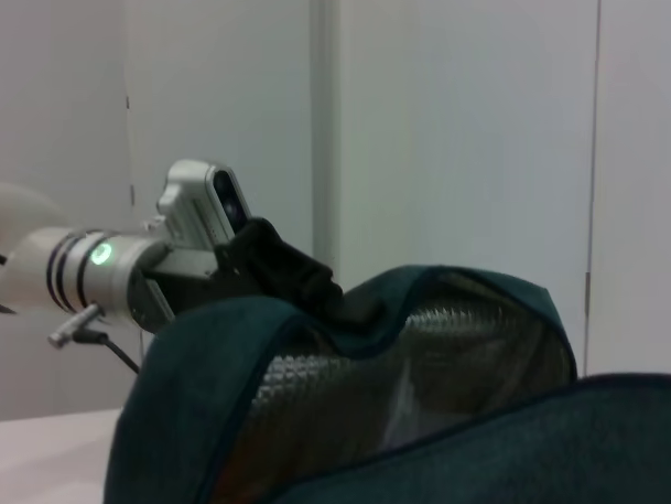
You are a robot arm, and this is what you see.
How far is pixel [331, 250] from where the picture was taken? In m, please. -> 1.38 metres
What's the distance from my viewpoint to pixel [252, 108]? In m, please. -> 1.39 metres
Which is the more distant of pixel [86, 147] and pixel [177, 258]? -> Pixel [86, 147]
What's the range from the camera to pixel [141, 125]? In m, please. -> 1.40 metres
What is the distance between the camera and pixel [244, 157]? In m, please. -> 1.41 metres
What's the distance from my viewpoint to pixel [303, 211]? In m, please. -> 1.44 metres
